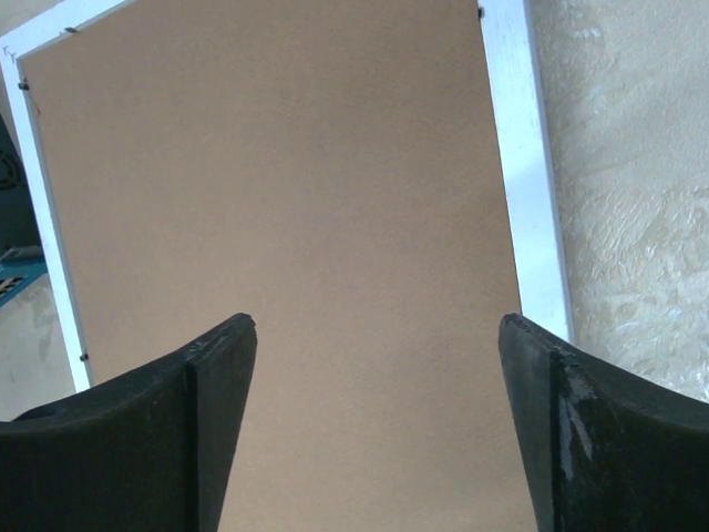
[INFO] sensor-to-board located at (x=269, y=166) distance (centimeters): 27
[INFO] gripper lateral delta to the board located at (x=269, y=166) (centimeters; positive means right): -6
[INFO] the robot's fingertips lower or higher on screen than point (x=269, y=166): lower
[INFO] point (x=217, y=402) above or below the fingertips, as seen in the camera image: below
